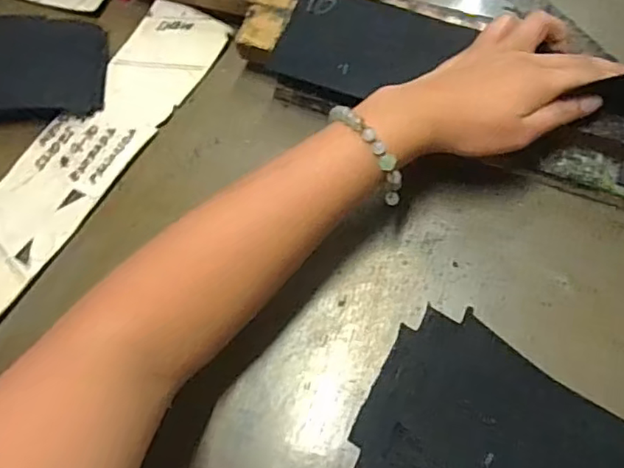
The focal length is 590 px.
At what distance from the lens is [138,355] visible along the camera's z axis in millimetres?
288

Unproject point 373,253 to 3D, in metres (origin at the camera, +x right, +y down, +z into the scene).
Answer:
(0.043, 0.012, 0.411)

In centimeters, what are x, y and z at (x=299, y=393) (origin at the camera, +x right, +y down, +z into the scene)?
(-0.6, 9.8, 38.9)

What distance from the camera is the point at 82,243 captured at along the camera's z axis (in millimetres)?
437

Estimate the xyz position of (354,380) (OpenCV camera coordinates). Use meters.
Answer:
(0.028, 0.090, 0.387)

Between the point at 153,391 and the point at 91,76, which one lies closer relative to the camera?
the point at 153,391

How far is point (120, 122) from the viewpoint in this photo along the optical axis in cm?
46.5

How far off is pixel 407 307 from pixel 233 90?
21.7 centimetres

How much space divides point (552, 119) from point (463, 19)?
0.380 ft

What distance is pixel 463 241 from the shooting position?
0.41m

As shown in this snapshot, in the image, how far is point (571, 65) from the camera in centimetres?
35.2

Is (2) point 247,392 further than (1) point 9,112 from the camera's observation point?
No

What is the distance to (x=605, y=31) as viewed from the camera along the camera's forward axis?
44.9 cm

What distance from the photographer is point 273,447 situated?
1.251 ft

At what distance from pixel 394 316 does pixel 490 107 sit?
149mm

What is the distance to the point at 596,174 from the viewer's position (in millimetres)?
394

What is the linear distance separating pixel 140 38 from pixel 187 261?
10.37 inches

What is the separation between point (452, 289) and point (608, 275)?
0.350ft

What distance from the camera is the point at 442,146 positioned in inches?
13.73

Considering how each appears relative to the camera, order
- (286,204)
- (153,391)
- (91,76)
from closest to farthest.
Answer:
(153,391)
(286,204)
(91,76)

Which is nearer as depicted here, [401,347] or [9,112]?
[401,347]

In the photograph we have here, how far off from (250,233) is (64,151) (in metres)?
0.22

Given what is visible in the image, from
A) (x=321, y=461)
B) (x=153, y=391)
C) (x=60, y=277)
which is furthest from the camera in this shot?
(x=60, y=277)
